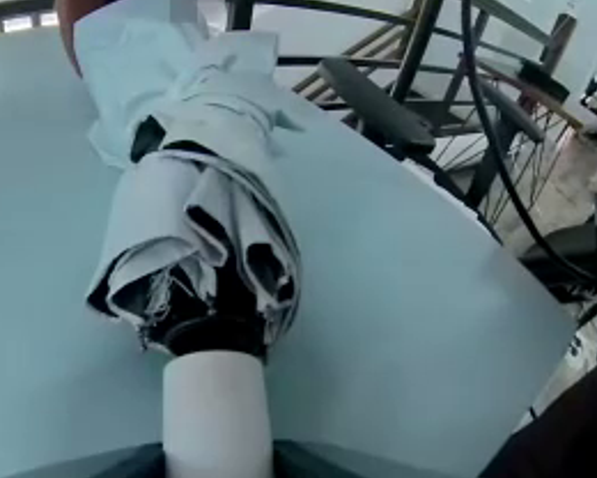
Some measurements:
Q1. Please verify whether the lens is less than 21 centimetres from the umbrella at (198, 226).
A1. yep

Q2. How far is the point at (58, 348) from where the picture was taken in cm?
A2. 10.4 centimetres

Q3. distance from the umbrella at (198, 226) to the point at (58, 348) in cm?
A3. 7.5 centimetres

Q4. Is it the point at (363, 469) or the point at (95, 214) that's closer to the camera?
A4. the point at (363, 469)

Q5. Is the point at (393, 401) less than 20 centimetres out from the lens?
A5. yep

